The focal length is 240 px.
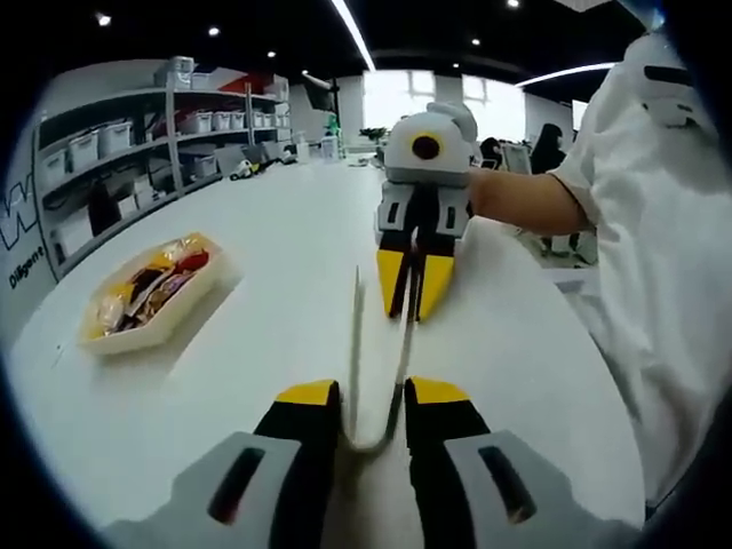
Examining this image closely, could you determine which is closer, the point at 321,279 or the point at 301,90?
the point at 321,279

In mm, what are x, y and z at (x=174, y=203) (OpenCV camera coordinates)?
(-876, -318, 772)

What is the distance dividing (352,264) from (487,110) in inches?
224.19

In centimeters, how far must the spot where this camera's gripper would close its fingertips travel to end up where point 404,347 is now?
3.2

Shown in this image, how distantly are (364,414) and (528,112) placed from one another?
20.526ft

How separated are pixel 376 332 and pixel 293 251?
0.16 metres

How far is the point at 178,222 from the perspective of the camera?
1.492 feet

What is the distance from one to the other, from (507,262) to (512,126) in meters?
5.76

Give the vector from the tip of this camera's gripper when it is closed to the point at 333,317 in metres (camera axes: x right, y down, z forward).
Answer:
(-0.025, -0.019, 0.048)

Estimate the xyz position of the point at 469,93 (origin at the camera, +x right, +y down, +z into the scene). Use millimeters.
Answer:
(2109, -3897, 3787)

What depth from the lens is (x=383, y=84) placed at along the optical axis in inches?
154.91

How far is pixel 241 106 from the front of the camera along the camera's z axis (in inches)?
101.83

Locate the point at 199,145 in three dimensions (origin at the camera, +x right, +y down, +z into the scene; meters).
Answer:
(-2.085, -1.560, 2.061)

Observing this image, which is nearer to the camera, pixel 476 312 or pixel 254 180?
pixel 476 312

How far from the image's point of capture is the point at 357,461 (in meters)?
0.09

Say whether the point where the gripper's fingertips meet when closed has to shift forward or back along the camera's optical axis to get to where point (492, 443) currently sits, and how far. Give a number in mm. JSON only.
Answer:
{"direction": "back", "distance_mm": 73}

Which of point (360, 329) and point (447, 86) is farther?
point (447, 86)

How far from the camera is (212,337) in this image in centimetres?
15.1

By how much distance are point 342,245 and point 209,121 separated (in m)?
3.00

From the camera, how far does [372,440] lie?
0.313ft

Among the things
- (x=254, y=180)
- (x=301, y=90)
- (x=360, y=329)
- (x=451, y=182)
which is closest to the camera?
(x=360, y=329)

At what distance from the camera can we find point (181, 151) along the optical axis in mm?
1801

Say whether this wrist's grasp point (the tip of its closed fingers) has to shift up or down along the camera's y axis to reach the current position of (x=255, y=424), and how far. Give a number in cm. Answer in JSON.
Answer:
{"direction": "down", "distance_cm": 2.9}

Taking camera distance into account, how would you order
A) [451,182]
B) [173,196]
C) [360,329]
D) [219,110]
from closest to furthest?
[360,329] → [451,182] → [173,196] → [219,110]

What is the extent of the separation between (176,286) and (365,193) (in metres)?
0.40

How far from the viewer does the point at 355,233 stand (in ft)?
0.99

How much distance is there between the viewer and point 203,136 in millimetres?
1882
